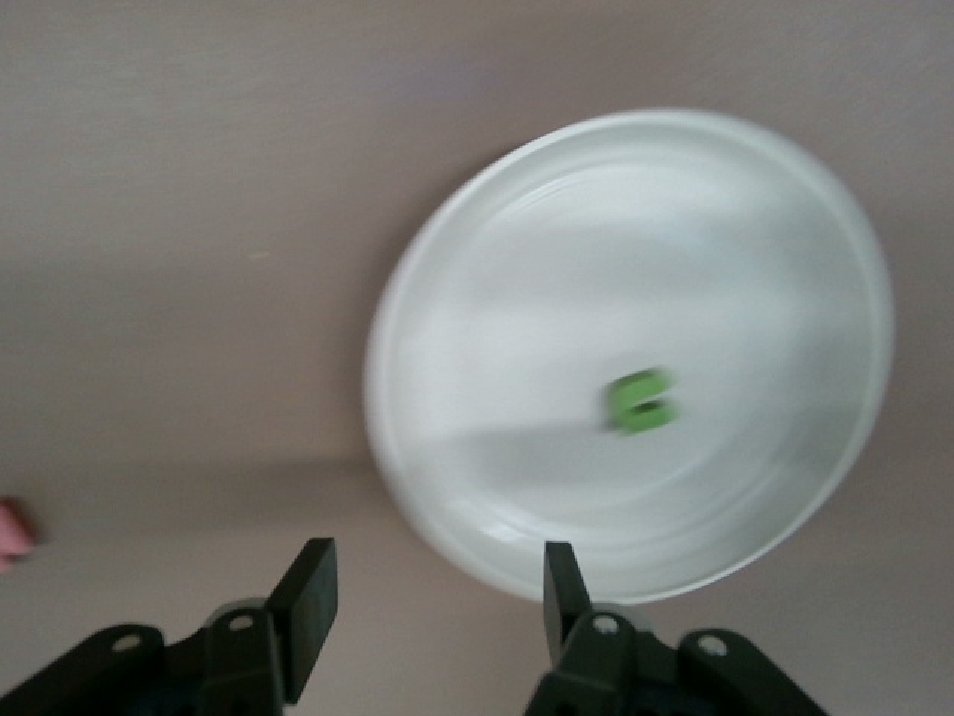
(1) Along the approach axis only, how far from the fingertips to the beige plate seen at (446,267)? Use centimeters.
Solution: 6.0 cm
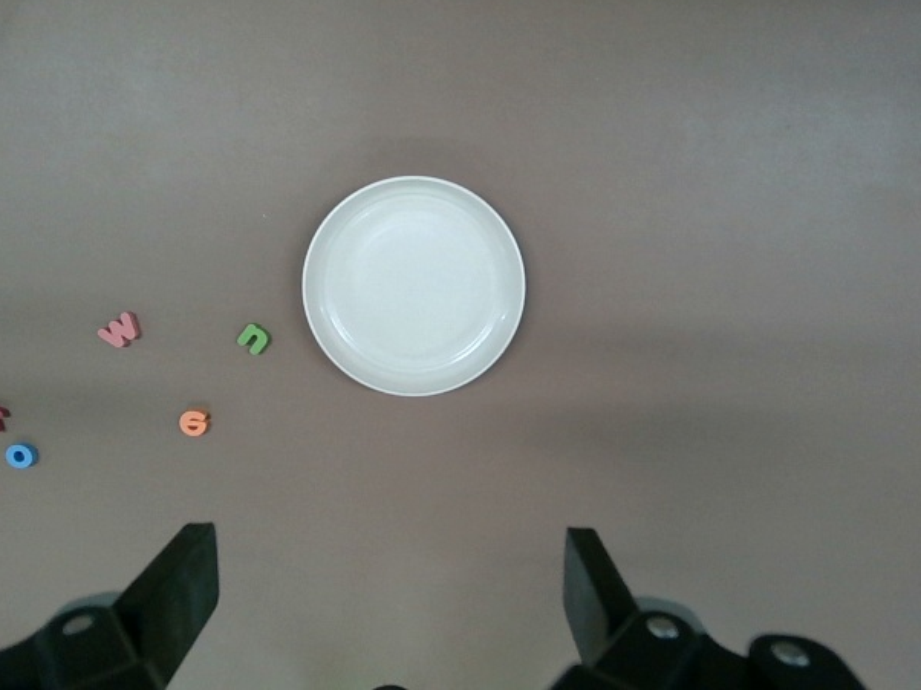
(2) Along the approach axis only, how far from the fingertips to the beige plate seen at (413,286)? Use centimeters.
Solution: 39.3 cm
